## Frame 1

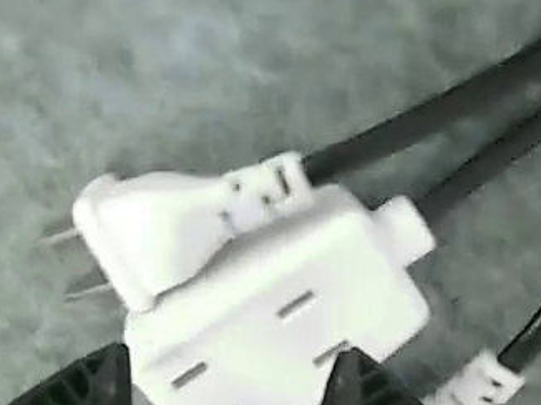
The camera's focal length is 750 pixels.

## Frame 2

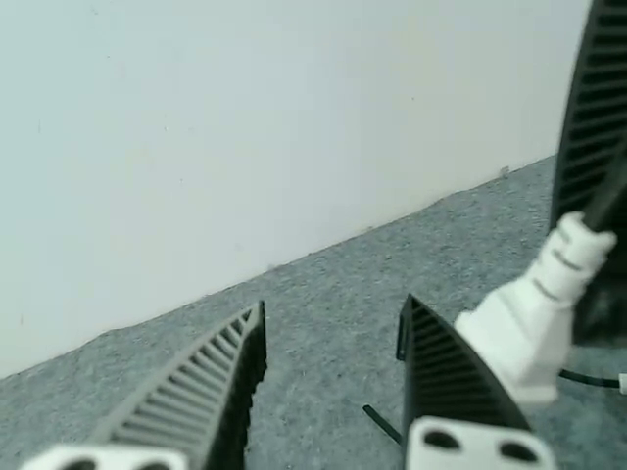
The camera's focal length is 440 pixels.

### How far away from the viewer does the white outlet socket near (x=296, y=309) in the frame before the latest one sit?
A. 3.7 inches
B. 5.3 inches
B

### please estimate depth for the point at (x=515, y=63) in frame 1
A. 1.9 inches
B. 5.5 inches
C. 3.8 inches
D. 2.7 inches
B

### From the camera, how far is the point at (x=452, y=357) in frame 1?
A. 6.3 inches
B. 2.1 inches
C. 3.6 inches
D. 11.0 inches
A

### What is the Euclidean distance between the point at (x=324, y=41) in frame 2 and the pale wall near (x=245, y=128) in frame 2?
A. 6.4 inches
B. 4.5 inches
B

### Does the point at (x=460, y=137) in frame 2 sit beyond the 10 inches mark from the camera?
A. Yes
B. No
A

